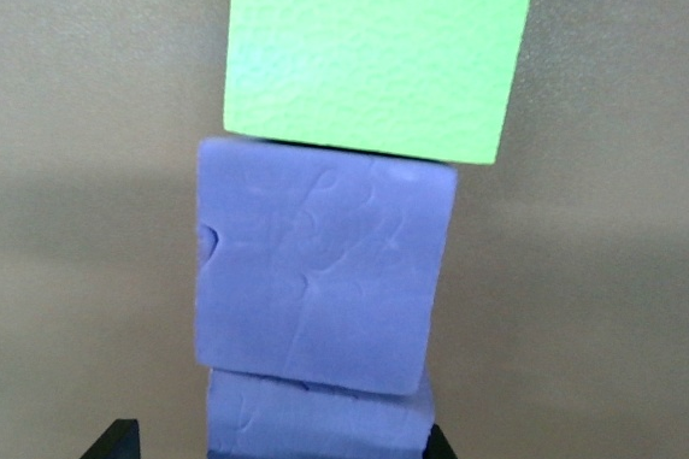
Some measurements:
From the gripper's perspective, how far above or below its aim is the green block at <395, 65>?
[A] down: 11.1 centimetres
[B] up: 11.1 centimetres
B
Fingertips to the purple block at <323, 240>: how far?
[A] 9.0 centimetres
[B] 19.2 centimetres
A
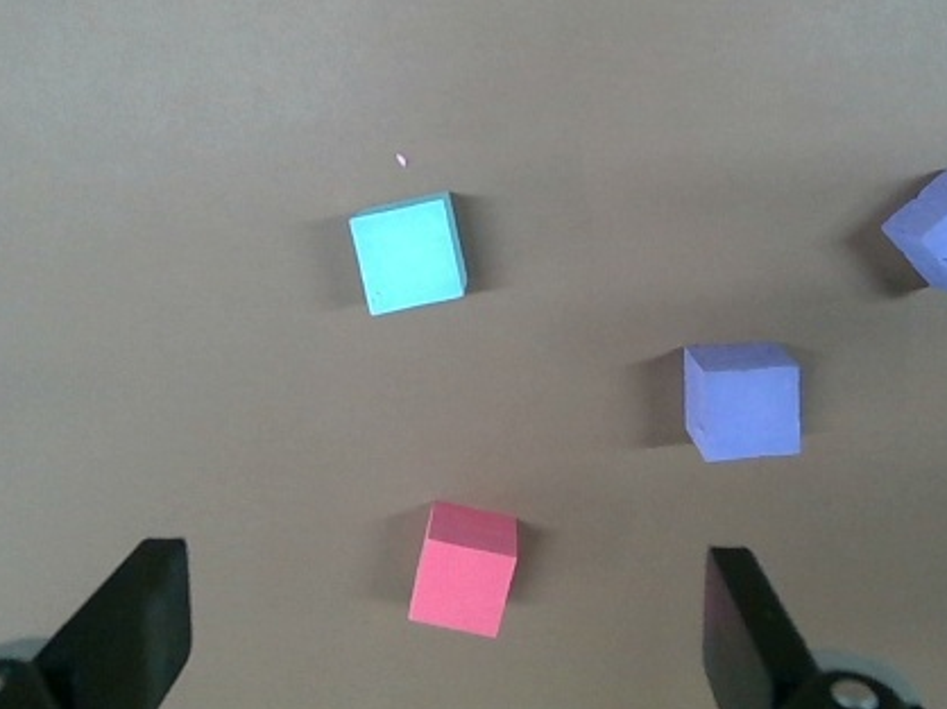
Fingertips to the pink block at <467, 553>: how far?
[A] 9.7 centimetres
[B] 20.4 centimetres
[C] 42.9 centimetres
C
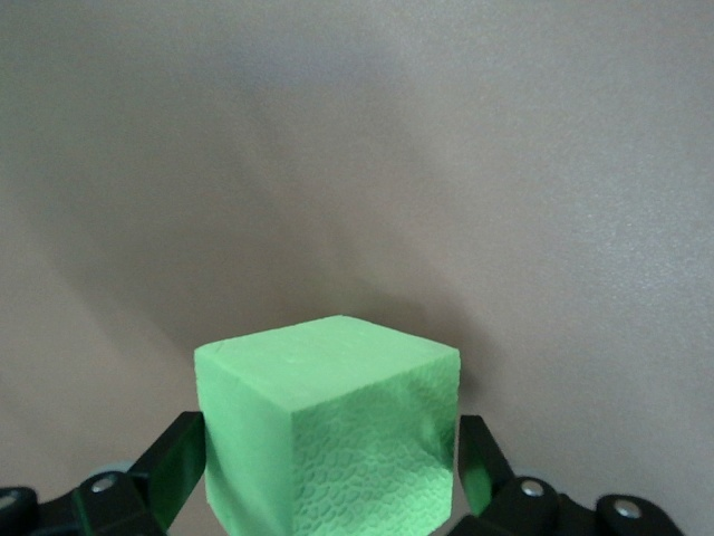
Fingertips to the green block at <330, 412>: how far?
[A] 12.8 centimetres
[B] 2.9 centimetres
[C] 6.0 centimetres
C
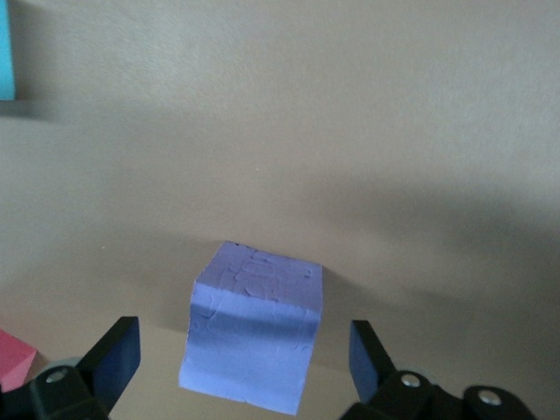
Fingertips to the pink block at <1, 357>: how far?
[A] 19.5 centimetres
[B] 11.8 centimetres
A
